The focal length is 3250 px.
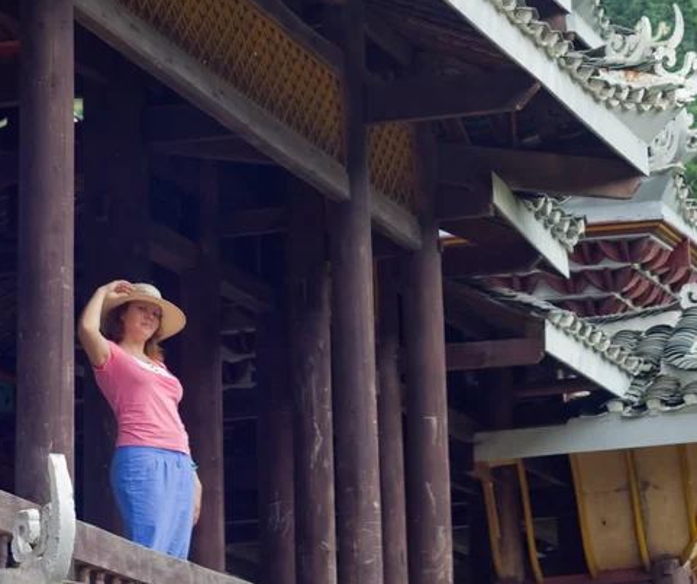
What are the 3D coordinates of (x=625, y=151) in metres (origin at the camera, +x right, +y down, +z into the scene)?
(1.38, -0.70, 16.18)

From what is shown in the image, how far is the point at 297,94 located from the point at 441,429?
237cm

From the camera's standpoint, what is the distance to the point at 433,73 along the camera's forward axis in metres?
15.9

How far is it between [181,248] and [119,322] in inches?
126

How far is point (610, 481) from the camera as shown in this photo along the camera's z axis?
64.0ft

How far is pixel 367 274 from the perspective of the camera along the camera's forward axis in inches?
582

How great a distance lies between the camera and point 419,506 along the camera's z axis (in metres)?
16.0

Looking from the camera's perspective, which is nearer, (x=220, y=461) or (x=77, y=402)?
(x=220, y=461)

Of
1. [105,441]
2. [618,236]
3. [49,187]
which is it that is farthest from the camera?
[618,236]

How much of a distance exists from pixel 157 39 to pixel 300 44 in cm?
199

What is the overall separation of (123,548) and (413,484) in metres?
5.32

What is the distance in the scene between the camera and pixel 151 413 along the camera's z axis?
12.2 metres

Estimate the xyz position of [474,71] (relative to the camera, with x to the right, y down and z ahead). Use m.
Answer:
(0.60, -1.05, 15.45)

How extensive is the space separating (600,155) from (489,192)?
23.3 inches

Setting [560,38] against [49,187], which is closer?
[49,187]

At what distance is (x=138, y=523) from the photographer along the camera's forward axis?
12.2 metres

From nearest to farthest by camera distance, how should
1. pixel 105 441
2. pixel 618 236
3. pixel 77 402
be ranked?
pixel 105 441 → pixel 77 402 → pixel 618 236

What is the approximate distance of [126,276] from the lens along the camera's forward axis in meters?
14.5

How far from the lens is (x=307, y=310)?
15.7m

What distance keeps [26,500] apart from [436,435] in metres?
5.97

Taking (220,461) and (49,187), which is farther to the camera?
(220,461)

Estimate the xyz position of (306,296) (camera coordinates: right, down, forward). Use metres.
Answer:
(-0.20, 0.02, 15.73)

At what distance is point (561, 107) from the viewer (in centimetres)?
1547
